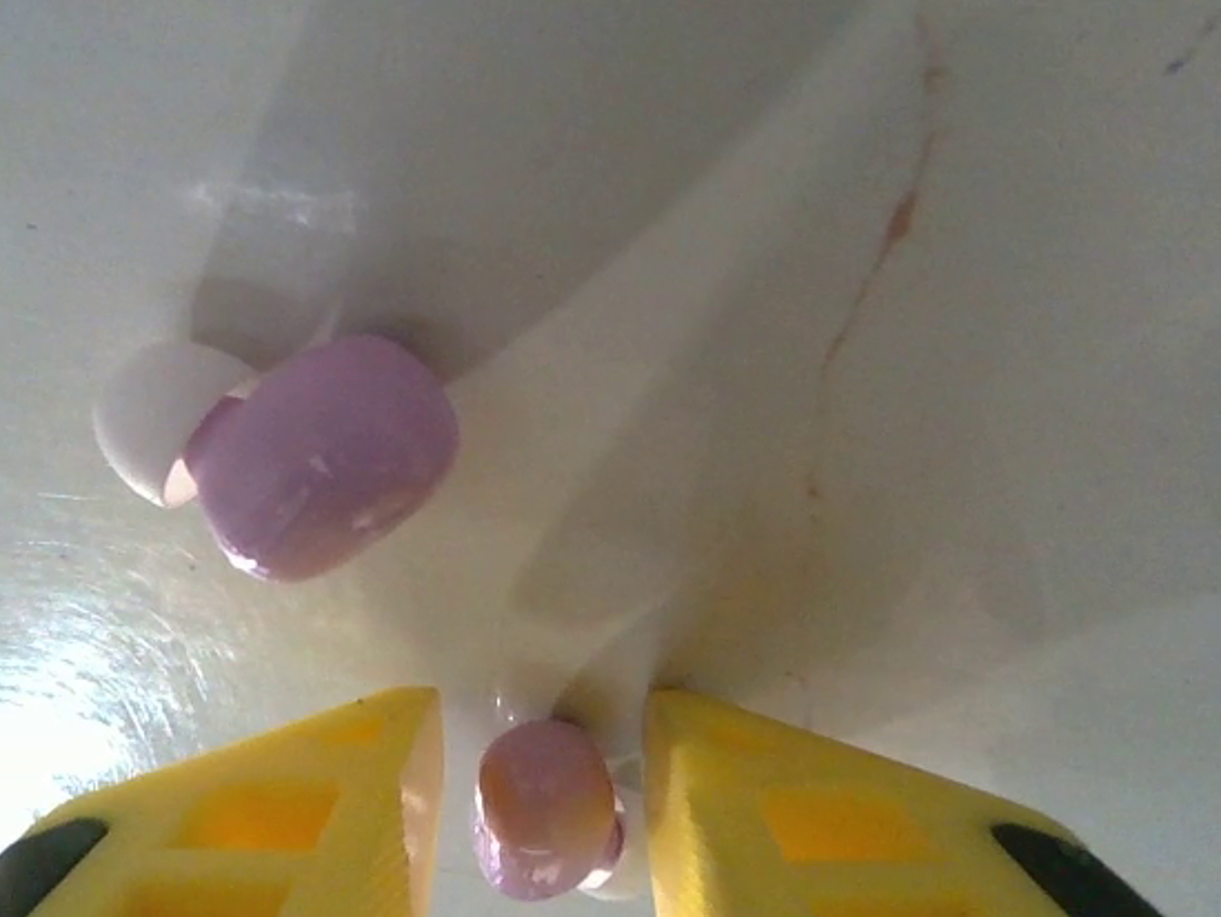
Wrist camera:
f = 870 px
What's the minimum gripper opening that fits around the glossy pink earbud near (309,456)?
A. 2.9 centimetres
B. 1.5 centimetres

B

What size is the glossy pink earbud near (309,456) along its longest edge?
A. 2.5 centimetres
B. 5.1 centimetres

A

Work out how far the glossy pink earbud near (309,456) is from the camera's viewpoint.
A. 1.6 centimetres
B. 11.5 centimetres
C. 3.1 centimetres
D. 5.9 centimetres

D

